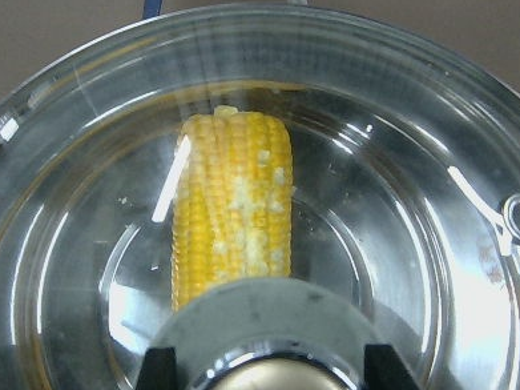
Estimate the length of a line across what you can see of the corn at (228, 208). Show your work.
Real size ≈ 4.8 cm
Endpoints: (174, 207), (290, 210)
Size in the image = √((290 − 174)² + (210 − 207)²) = 116 px
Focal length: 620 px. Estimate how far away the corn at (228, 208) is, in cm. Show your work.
Depth = focal length × real size ÷ size in the image = 620 × 4.8 ÷ 116 = 25.7 cm
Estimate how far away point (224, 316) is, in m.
0.162
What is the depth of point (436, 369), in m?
0.275
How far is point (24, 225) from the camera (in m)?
0.243
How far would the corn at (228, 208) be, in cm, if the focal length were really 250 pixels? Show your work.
Depth = focal length × real size ÷ size in the image = 250 × 4.8 ÷ 116 = 10.3 cm
